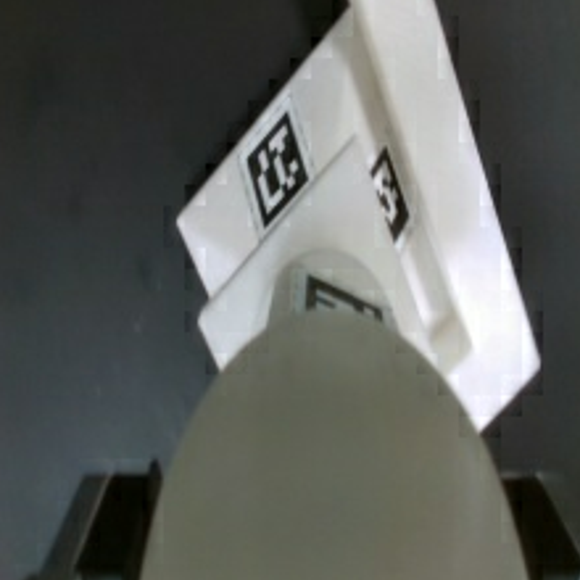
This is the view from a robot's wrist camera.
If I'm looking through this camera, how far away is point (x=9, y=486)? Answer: 21.2 cm
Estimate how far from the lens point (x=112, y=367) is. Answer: 20.0 cm
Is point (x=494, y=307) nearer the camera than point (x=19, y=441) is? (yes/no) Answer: Yes
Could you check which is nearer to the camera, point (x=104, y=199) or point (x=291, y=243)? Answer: Point (x=291, y=243)
